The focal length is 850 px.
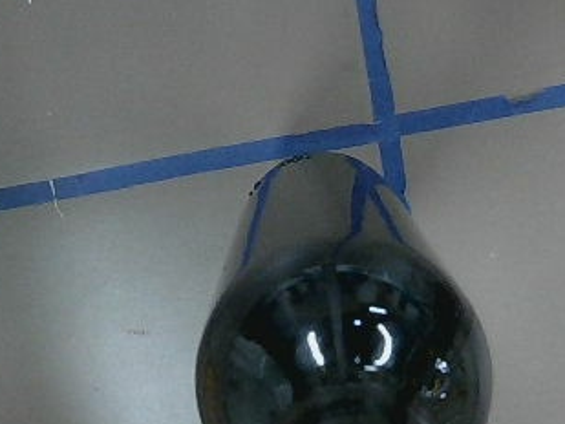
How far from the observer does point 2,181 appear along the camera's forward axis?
39.2 cm

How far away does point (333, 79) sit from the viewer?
0.380 meters

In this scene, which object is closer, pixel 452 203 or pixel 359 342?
pixel 359 342

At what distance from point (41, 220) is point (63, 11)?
0.094 meters

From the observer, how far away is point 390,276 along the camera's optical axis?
202 millimetres

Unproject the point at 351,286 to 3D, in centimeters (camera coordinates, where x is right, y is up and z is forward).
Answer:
(1.6, -1.7, 19.8)

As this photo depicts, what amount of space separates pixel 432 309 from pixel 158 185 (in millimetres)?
214

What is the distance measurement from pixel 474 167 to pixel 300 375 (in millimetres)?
219

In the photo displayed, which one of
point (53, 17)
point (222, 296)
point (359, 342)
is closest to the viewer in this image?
point (359, 342)

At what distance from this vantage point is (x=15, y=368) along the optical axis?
0.403 meters

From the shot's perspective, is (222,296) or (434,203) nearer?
(222,296)

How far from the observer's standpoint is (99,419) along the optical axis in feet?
1.326

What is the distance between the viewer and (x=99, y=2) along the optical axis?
38.0cm

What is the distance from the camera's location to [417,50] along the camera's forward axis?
1.238ft

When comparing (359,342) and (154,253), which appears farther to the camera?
(154,253)

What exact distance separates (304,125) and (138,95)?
0.249 ft

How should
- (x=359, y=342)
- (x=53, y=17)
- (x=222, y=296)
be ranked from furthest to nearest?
1. (x=53, y=17)
2. (x=222, y=296)
3. (x=359, y=342)

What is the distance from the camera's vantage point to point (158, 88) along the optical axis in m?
0.384

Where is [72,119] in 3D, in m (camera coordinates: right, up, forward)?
(-0.095, 0.042, 0.387)

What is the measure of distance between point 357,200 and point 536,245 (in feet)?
0.467

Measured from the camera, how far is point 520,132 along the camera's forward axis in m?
0.380

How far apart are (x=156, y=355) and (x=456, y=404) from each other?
225 mm

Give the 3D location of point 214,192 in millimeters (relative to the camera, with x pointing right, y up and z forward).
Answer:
(-31, 9, 389)
